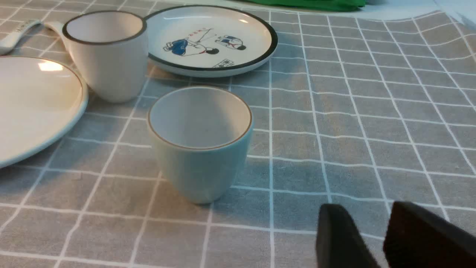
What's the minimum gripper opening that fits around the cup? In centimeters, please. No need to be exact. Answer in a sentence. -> The span of the cup from edge to edge is 8 cm.
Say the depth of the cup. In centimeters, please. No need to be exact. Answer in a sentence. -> The photo places the cup at a depth of 29 cm.
